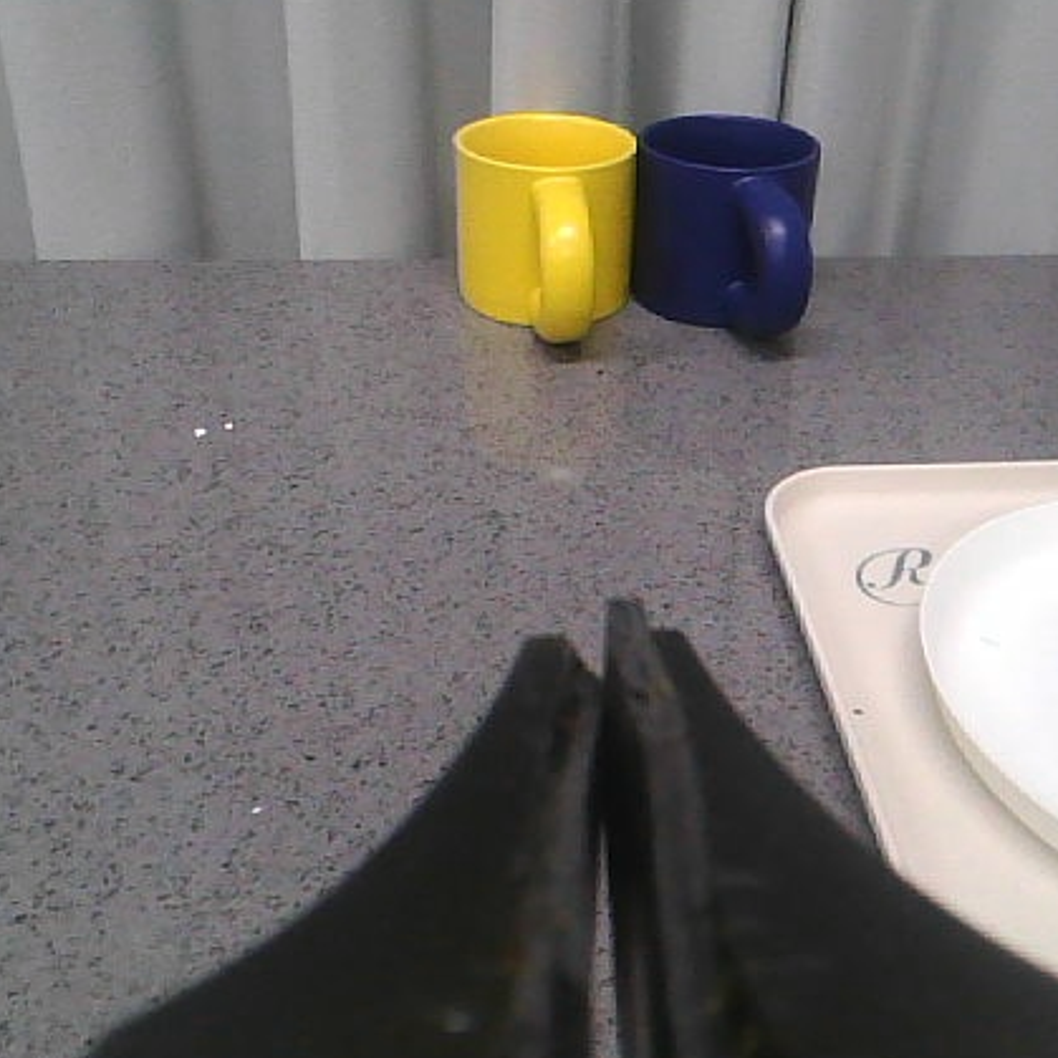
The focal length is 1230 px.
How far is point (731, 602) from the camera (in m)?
0.42
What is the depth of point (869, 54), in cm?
63.6
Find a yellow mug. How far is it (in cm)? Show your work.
Location: (541, 175)
Endpoints: (458, 227), (630, 227)
Apparent size = 630 - 458 = 172 px
Actual size ≈ 8.3 cm
Distance = focal length * actual size / apparent size = 1230 * 8.3 / 172 = 59.4 cm
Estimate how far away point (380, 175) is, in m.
0.65
